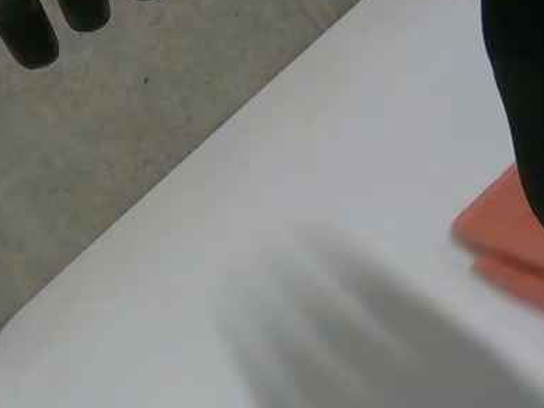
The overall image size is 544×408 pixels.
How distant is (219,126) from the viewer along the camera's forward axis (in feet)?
2.196

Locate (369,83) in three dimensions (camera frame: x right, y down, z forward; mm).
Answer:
(83, -103, 472)

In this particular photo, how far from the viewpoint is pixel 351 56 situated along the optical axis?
0.552 meters

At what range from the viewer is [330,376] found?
0.263 metres

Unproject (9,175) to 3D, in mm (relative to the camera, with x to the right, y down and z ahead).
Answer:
(-296, -32, 606)

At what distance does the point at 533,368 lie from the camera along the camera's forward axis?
0.679 feet

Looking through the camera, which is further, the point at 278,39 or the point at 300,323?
the point at 278,39

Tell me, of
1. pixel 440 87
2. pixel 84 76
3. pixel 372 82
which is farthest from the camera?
pixel 84 76

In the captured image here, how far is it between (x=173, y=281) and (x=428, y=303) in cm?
23.3

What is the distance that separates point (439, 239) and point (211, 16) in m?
0.444

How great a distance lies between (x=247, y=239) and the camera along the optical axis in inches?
16.13

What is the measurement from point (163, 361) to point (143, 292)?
10.5 centimetres

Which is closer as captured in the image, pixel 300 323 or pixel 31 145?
pixel 300 323

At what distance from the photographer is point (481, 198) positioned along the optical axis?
0.282 m

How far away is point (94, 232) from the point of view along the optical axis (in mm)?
656

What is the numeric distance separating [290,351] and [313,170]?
167 millimetres

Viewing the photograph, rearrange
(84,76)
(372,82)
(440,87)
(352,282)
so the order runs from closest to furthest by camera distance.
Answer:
1. (352,282)
2. (440,87)
3. (372,82)
4. (84,76)

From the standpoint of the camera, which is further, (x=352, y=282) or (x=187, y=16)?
(x=187, y=16)

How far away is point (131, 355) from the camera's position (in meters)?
0.395

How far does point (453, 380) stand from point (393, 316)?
0.161ft

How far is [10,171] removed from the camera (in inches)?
23.82

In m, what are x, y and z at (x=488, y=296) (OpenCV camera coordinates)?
(0.093, 0.040, 0.241)

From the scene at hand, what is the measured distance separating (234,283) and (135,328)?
10.1 cm
